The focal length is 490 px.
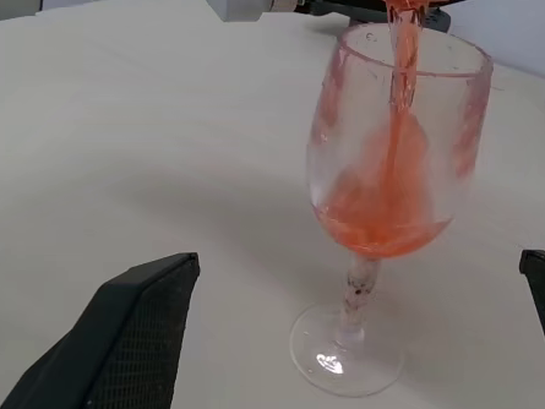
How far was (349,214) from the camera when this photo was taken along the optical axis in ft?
0.661

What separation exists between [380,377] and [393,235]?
0.316 feet

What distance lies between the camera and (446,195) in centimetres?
19.9

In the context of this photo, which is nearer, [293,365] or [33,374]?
[33,374]

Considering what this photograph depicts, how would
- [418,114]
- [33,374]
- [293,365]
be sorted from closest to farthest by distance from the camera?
1. [33,374]
2. [418,114]
3. [293,365]

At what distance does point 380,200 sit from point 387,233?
0.016 metres

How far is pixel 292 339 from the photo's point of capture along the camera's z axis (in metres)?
0.272

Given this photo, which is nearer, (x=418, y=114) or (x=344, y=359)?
(x=418, y=114)

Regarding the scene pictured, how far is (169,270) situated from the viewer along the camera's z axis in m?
0.090

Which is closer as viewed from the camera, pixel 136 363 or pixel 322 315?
pixel 136 363

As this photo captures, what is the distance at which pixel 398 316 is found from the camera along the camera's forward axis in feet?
0.947

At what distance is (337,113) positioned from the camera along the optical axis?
18.3cm

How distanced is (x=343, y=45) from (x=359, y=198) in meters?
0.060

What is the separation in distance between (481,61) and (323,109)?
6.6 centimetres

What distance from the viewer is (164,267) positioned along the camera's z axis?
0.090m

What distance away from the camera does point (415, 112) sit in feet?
0.567

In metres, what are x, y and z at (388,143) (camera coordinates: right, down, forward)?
(0.044, -0.023, 0.181)

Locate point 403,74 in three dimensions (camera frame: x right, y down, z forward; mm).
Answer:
(45, -45, 164)

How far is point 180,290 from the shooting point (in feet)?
0.307

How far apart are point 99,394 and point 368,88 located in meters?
0.140

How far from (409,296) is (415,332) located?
2.8cm

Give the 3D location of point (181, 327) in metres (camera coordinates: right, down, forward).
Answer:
(-0.017, 0.024, 0.094)

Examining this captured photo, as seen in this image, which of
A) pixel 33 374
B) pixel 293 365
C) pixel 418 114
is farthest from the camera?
pixel 293 365
